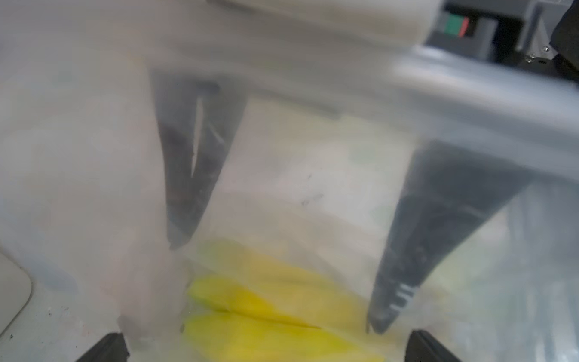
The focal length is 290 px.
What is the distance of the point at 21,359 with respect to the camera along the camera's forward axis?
23.1cm

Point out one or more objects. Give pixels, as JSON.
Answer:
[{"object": "banana", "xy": [277, 326]}]

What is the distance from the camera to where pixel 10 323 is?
0.790 feet

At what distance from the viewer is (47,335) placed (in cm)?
24.1

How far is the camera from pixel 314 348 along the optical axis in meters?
0.253

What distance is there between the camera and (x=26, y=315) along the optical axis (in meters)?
0.245
